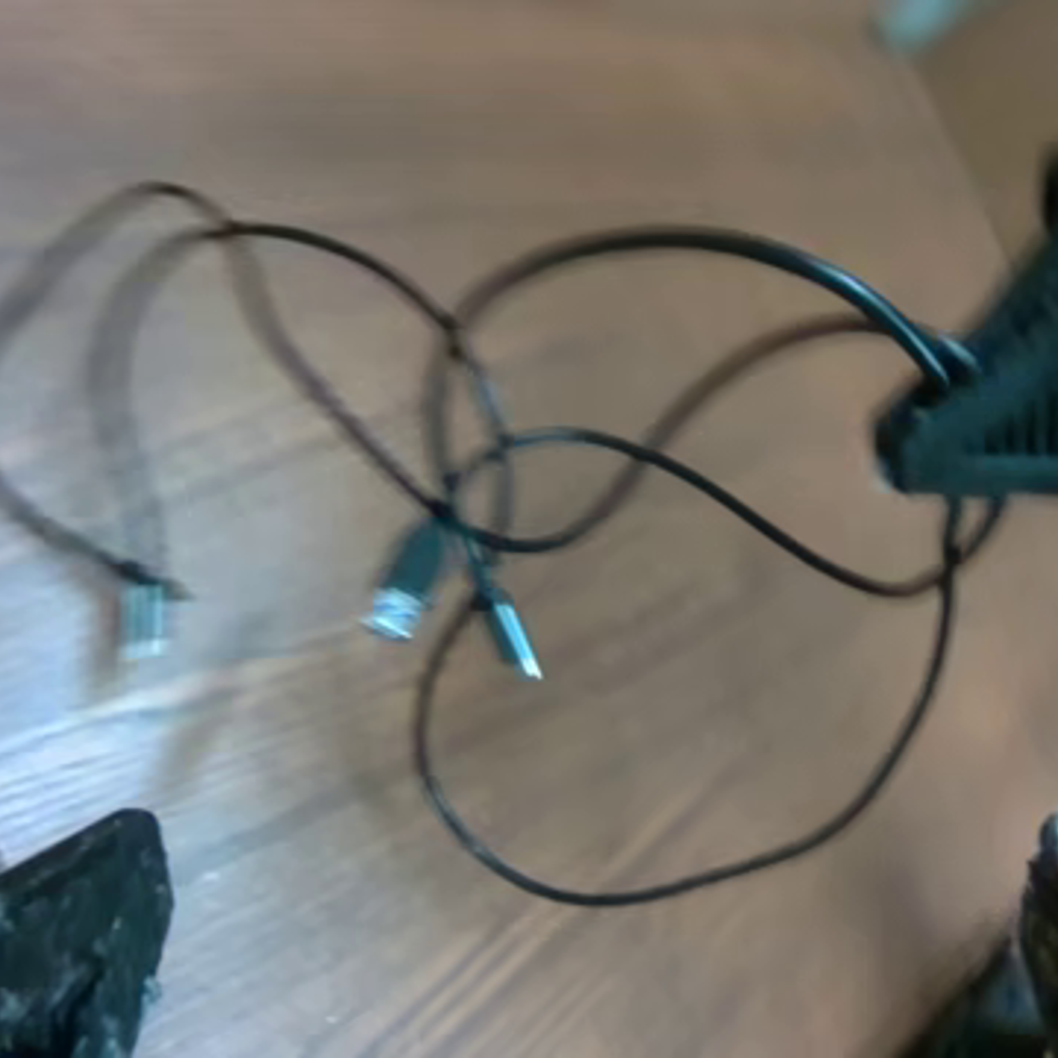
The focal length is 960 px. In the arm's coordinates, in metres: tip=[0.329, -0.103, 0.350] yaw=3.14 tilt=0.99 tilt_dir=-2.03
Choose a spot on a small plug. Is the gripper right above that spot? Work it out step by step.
Small plug: pixel (506, 650)
Where the gripper would land: (92, 907)
Gap right in the picture: about 0.175 m
Gap up in the picture: about 0.131 m
Picture right, in the arm's axes = (cos(yaw), sin(yaw)) = (cos(3.14), sin(3.14)) = (-1.000, 0.002)
Picture up, in the arm's axes = (-sin(yaw), cos(yaw)) = (-0.002, -1.000)
Move = gap right * picture right + gap up * picture up = 0.175 * (-1.000, 0.002) + 0.131 * (-0.002, -1.000) = (-0.175, -0.131) m
Goal = tip + move = (0.329, -0.103) + (-0.175, -0.131) = (0.154, -0.234) m
Distance to move = sqrt((-0.175)^2 + (-0.131)^2) = 0.219 m
Lined up (within 0.02 m)? 0.219 >= 0.02, so no
